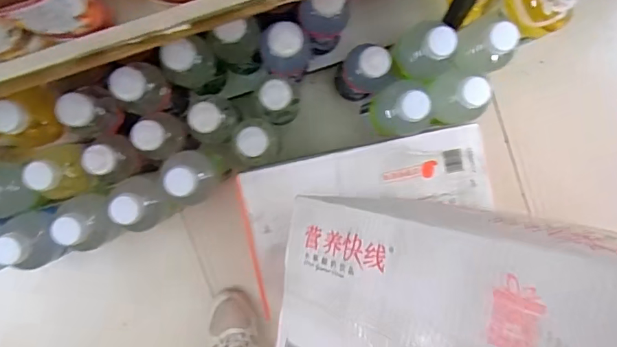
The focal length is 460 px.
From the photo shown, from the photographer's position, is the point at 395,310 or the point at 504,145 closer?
the point at 395,310

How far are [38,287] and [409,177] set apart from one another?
2.893ft

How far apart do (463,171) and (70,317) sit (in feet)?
3.11

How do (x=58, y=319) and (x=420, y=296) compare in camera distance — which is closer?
(x=420, y=296)

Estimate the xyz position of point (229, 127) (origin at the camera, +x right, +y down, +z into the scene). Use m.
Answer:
(-0.116, -0.067, 0.684)

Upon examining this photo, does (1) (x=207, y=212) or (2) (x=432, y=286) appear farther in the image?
(1) (x=207, y=212)

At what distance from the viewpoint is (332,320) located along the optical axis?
1.503 ft

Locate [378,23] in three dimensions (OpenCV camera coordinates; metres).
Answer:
(0.120, -0.255, 0.790)

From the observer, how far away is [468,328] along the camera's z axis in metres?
0.35

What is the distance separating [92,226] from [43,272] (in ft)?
1.78

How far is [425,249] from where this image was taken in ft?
1.28

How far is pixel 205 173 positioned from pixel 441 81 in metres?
0.36

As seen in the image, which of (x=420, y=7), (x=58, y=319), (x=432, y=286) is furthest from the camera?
(x=58, y=319)

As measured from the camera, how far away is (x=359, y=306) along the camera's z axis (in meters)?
0.43

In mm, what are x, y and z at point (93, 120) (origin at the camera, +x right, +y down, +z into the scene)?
(-274, -68, 593)

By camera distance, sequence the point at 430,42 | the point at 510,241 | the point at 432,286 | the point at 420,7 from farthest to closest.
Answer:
the point at 420,7
the point at 430,42
the point at 432,286
the point at 510,241

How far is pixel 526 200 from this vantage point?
853 mm

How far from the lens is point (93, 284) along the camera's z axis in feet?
3.58

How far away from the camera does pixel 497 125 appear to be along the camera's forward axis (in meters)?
0.85

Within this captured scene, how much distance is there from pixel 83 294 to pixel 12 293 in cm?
14.3

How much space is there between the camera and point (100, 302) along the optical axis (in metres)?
1.10

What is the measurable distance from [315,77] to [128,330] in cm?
77.0

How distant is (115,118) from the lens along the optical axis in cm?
61.4
